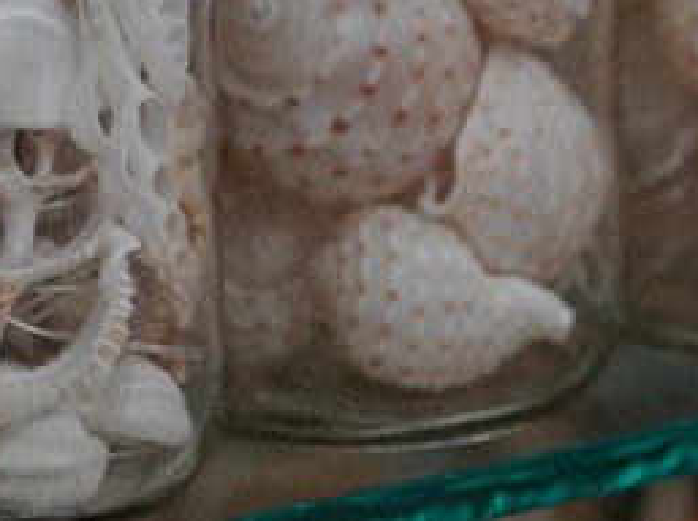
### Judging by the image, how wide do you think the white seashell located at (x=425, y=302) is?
1.1 inches or so.

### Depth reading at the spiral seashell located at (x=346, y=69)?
28.7 inches from the camera.

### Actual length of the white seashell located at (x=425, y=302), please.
Around 1.7 inches, longest side.

